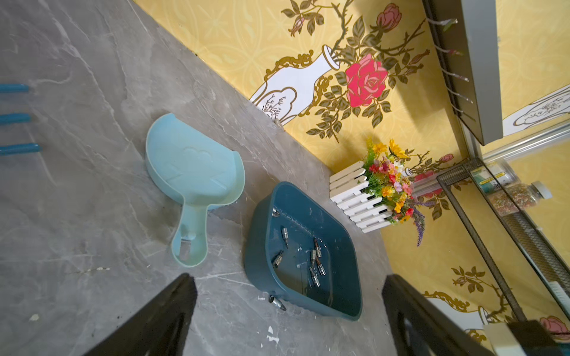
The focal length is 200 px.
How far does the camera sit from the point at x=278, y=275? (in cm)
Approximately 33.0cm.
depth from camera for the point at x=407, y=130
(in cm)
Approximately 63.1cm.
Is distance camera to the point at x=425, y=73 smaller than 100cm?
Yes.
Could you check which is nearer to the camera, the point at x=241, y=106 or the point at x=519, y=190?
The point at x=241, y=106.
